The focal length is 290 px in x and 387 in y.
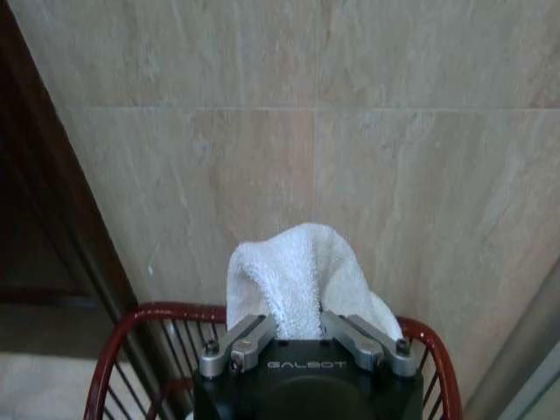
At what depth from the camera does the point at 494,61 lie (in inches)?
8.50

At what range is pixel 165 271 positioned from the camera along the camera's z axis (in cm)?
36.7

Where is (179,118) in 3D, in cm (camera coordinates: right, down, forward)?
(-9.6, -6.6, 26.4)

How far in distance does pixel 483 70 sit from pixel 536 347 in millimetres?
258

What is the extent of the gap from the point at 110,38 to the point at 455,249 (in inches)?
14.11

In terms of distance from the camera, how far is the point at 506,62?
0.215 metres

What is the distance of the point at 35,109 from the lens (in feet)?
0.813

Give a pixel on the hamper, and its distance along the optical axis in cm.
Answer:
[131,328], 36.8 cm

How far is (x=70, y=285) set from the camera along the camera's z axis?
575 millimetres

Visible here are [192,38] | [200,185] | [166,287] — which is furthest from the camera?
[166,287]

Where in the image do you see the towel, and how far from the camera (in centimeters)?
[298, 275], 16.3 centimeters

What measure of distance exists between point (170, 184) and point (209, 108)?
0.274ft

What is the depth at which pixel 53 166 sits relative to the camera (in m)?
0.272

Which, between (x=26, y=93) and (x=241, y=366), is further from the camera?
(x=26, y=93)

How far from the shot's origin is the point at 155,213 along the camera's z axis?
321 mm

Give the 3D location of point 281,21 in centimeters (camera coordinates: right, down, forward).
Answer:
(-0.2, -11.0, 21.9)

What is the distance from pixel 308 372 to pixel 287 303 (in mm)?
36

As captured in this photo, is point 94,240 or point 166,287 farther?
point 166,287

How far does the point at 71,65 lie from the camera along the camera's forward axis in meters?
0.249
